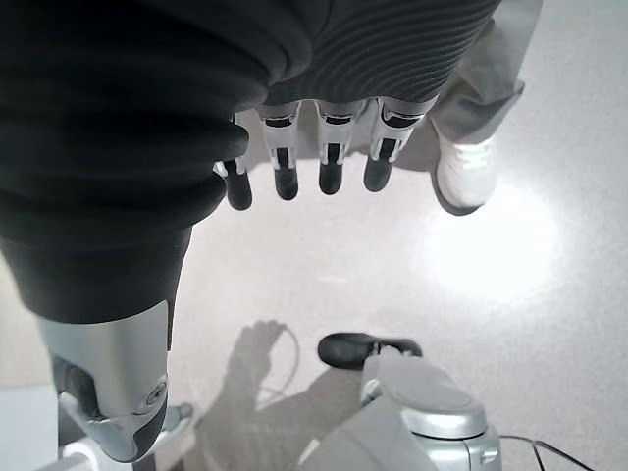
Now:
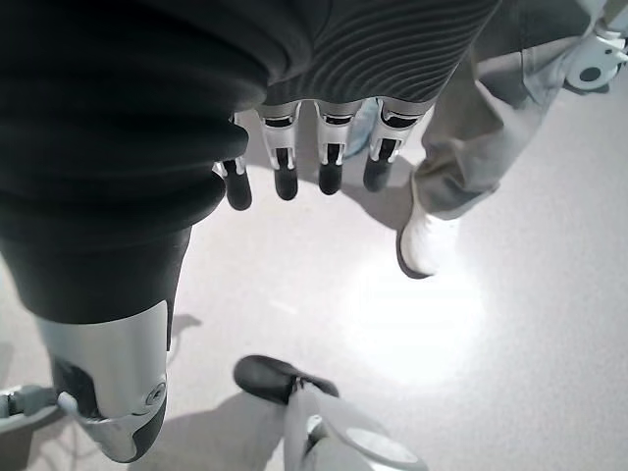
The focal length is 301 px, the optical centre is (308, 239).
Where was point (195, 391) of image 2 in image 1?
[291, 377]
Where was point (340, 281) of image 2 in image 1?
[387, 242]
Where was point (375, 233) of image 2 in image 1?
[408, 184]
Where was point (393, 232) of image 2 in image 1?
[427, 175]
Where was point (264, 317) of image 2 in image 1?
[328, 298]
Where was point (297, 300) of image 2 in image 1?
[353, 273]
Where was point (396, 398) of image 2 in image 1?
[481, 337]
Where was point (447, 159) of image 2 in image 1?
[453, 81]
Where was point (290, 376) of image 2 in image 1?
[368, 344]
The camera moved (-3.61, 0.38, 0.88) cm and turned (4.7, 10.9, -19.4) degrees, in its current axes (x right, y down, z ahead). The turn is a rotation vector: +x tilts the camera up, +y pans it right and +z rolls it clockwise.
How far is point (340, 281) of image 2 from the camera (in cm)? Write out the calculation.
In image 1: (387, 242)
Lens distortion: small
Corrected for the turn = (387, 242) rotated by (-4.7, -10.9, 19.4) degrees = (320, 282)
Parallax in x = 320 - 340 = -20 px
Pixels from centre = 320 - 308 = 12 px
Depth = (focal length * move right - pixels from centre * move ahead) / parallax = (301 * (-3.61) - 12 * 0.88) / (-20) = (-1086.61 - 10.56) / (-20) = -1097.17 / (-20) = 54.9 cm
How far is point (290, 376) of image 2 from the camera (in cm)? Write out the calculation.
In image 1: (368, 344)
Lens distortion: small
Corrected for the turn = (368, 344) rotated by (-4.7, -10.9, 19.4) degrees = (269, 376)
Parallax in x = 269 - 290 = -21 px
Pixels from centre = 269 - 308 = -39 px
Depth = (focal length * move right - pixels from centre * move ahead) / parallax = (301 * (-3.61) - (-39) * 0.88) / (-21) = (-1086.61 - (-34.32)) / (-21) = -1052.29 / (-21) = 50.1 cm
